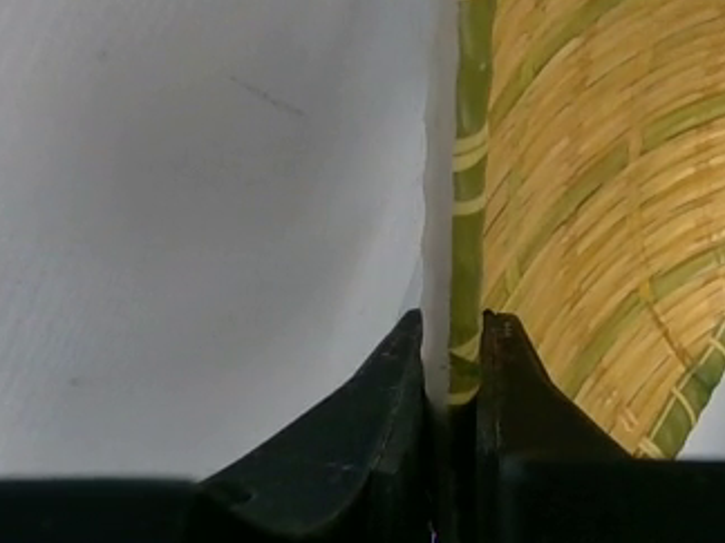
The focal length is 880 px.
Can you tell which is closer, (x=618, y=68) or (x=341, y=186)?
(x=618, y=68)

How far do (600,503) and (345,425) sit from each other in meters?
0.064

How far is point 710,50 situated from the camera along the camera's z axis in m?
0.193

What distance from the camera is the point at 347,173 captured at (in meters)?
0.336

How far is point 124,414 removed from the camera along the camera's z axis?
1.005 feet

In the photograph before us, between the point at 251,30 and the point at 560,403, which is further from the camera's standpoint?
the point at 251,30

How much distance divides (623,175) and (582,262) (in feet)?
0.074

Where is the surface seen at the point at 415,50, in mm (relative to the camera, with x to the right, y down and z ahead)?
(21, -87, 343)

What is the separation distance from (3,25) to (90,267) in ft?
0.251

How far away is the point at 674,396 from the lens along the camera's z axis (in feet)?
0.723

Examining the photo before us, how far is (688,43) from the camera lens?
0.620 feet

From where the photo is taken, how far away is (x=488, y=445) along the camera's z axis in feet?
0.293

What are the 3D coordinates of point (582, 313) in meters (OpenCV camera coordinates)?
(0.051, 0.010, 0.198)

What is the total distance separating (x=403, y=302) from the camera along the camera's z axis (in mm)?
359

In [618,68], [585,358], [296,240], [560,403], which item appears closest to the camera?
[560,403]

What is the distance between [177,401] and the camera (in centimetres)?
31.5

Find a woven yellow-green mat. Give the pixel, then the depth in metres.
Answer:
[667, 70], 0.190 metres

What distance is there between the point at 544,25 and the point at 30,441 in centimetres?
21.7
